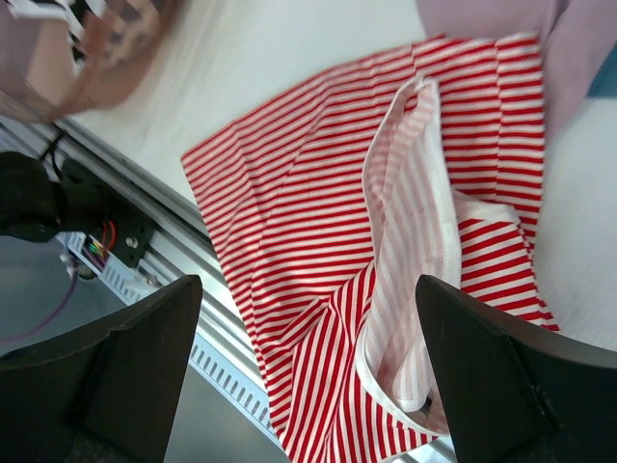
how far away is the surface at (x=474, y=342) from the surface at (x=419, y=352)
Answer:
Just about 20.0 centimetres.
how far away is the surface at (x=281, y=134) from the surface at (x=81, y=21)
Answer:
Just about 28.3 centimetres.
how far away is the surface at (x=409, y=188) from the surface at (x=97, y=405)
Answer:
Just about 24.9 centimetres.
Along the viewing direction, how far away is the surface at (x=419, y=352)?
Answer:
28.5 centimetres from the camera.
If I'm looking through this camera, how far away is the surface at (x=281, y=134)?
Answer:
Looks like 39.3 centimetres.
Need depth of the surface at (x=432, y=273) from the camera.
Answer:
About 28.7 centimetres from the camera.
